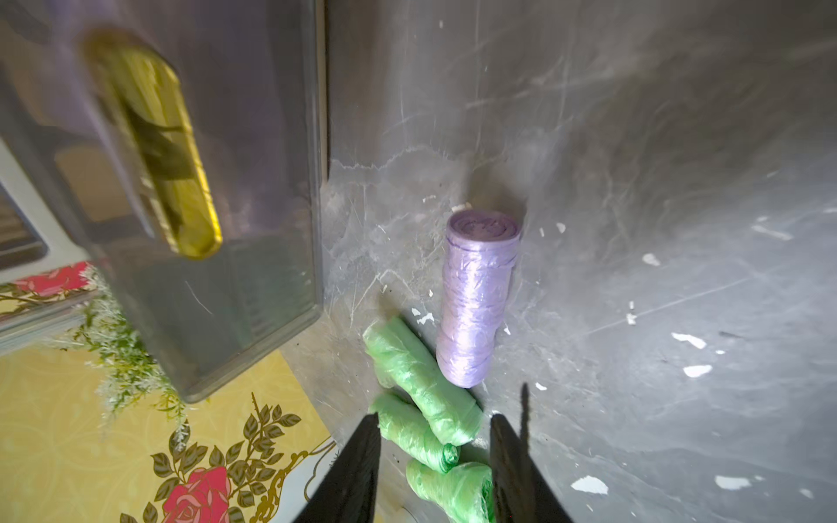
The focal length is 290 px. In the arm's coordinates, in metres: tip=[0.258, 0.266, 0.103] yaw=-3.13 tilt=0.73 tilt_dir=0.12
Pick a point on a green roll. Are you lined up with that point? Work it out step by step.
Green roll: pixel (405, 364)
Going straight down, the gripper lands at: (553, 290)
Error right in the image: about -0.084 m
Error up in the image: about -0.091 m
Image right, in the arm's axes = (cos(yaw), sin(yaw)) = (cos(-3.13), sin(-3.13)) = (-1.000, -0.012)
Image up, in the arm's axes = (-sin(yaw), cos(yaw)) = (0.012, -1.000)
Move = error right * image right + error up * image up = -0.084 * (-1.000, -0.012) + (-0.091) * (0.012, -1.000) = (0.083, 0.092) m
Target = tip + move = (0.258, 0.266) + (0.083, 0.092) = (0.341, 0.358) m
Distance to move = sqrt(0.083^2 + 0.092^2) = 0.124 m
Lined up (within 0.02 m)? 0.124 >= 0.02, so no
